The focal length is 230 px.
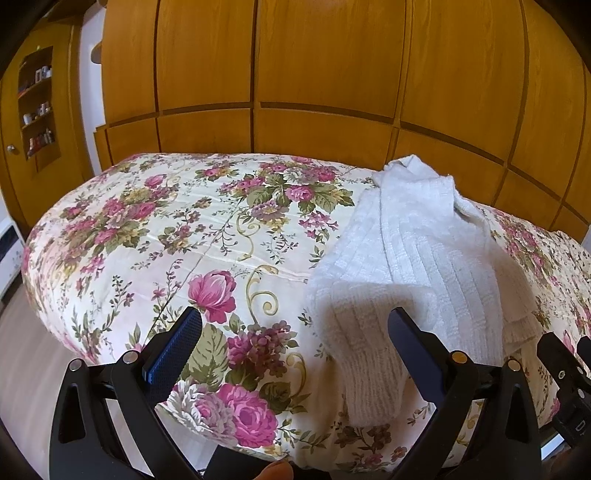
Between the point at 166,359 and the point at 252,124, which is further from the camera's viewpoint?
the point at 252,124

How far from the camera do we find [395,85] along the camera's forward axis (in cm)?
40.5

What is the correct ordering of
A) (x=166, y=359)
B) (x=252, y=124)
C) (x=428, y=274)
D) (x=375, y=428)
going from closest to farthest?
(x=166, y=359) < (x=375, y=428) < (x=428, y=274) < (x=252, y=124)

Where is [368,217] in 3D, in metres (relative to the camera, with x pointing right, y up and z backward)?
(0.105, 0.040, -0.316)

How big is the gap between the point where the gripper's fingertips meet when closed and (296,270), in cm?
14.0

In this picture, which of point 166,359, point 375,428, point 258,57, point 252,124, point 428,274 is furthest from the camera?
point 252,124

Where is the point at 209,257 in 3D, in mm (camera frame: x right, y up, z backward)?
(-110, -16, -280)

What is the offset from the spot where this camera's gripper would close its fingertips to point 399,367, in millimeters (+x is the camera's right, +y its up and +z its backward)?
(76, -54, -6)

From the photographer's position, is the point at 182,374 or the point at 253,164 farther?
the point at 253,164

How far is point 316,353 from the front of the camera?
19.0cm

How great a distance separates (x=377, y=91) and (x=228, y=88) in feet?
1.267

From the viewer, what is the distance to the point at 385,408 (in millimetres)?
127

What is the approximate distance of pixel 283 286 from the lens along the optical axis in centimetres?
25.1

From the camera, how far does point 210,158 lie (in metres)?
0.534

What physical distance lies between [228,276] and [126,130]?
2.781 feet

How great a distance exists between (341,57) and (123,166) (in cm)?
64.5

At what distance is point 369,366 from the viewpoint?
0.147 meters

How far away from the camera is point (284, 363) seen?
18.2 centimetres

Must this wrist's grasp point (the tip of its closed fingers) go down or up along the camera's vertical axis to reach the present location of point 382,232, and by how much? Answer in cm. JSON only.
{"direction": "up", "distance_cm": 5.1}

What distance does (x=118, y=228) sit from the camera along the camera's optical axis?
0.299 metres

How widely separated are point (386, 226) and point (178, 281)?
274 millimetres

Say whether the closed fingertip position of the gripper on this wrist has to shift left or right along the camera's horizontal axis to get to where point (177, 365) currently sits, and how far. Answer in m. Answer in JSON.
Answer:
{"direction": "left", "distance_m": 0.048}

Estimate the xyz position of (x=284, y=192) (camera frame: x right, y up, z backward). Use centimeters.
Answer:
(-1.9, 9.6, -41.2)

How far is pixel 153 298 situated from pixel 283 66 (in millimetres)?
556

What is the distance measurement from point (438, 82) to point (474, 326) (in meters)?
0.547

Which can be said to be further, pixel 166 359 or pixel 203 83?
pixel 203 83

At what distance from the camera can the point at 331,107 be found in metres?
0.491
